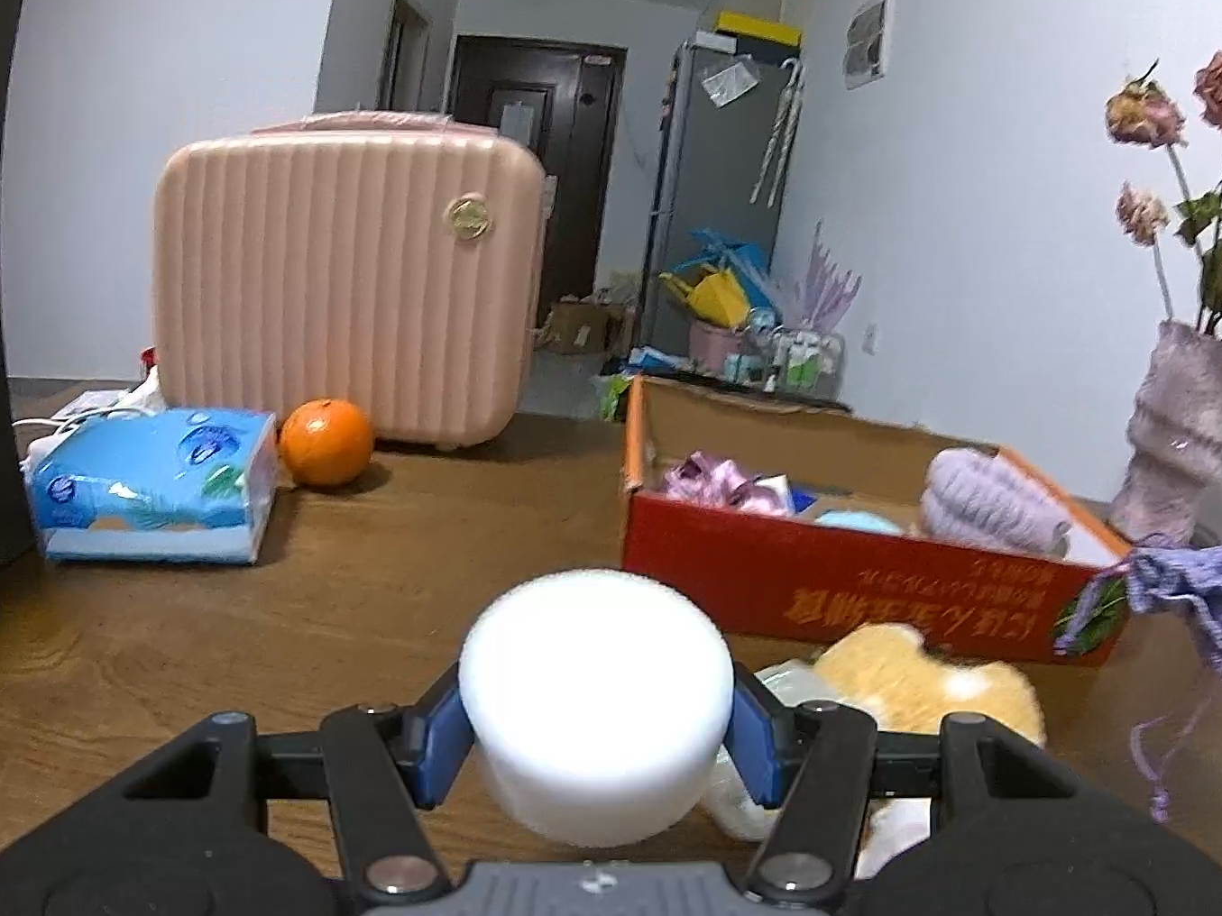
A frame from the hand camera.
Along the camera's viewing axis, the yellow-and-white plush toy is 0.245 metres out.
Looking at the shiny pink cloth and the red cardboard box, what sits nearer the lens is the red cardboard box.
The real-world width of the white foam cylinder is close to 0.052 metres.
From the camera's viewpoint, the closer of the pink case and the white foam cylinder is the white foam cylinder.
